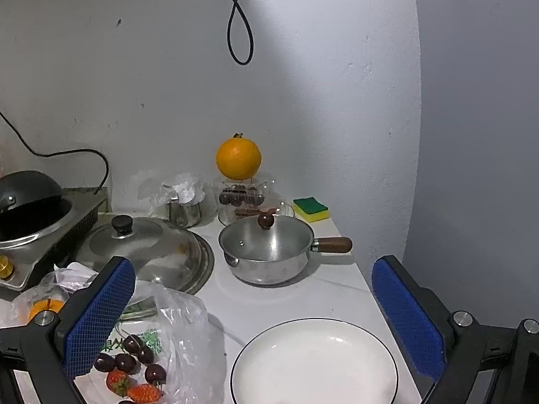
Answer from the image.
Prompt: For my depth test, please say which of the sponge located at (x=309, y=208) and the white plate located at (x=309, y=382) is the farther object.
Response: the sponge

Prompt: Find the true width of the large orange located at (x=237, y=157). I need it in cm.
Response: ~9.0 cm

Prompt: How far into the scene is the large orange located at (x=237, y=157), counting from the camera? I need it in cm.
Response: ~57.6 cm

